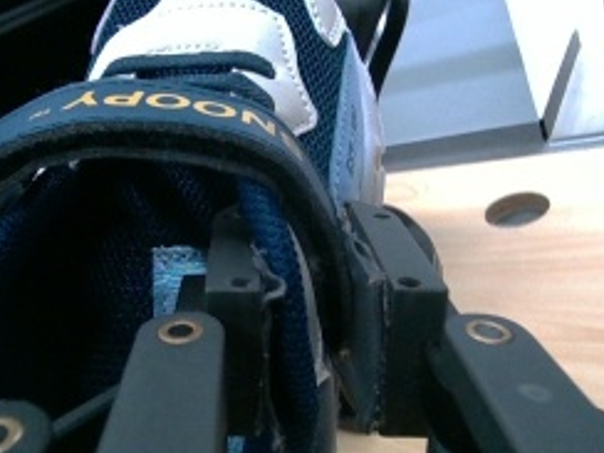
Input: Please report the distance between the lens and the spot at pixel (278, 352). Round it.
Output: It's about 0.09 metres away.
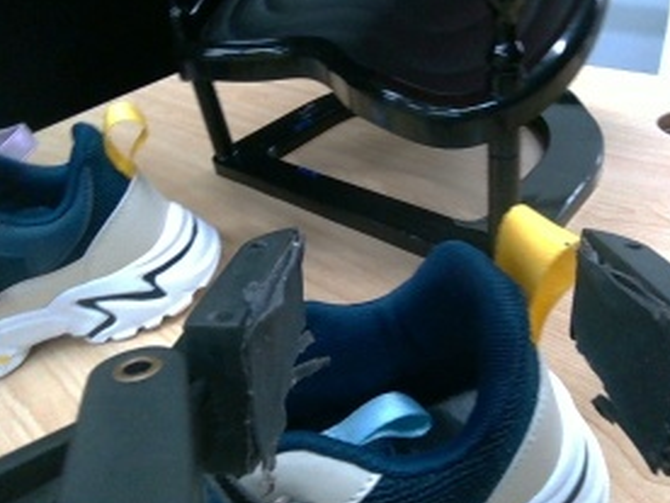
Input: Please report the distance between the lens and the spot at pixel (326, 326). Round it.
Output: It's about 0.17 metres away.
